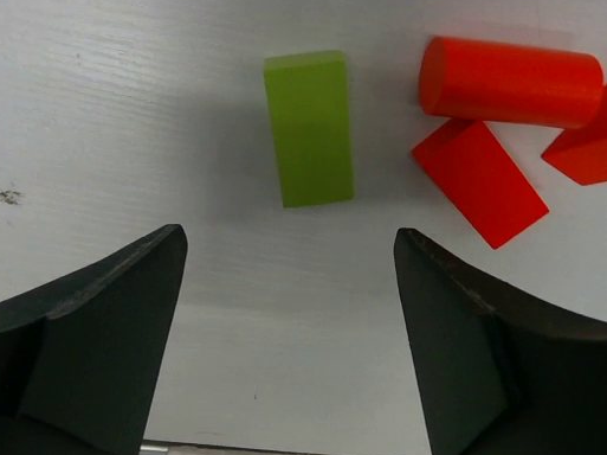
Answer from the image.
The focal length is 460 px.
Moving from the lime-green block seen at (310, 128) to the red cylinder seen at (510, 82), does the horizontal pixel coordinate increase?
yes
Would moving the red cylinder seen at (510, 82) leftward in the camera view bring it horizontally closer to the lime-green block seen at (310, 128)?
yes
Turning the photo upside down by spinning it 180 degrees, on which side would the red rectangular block seen at (479, 183) appear, left or right?
left
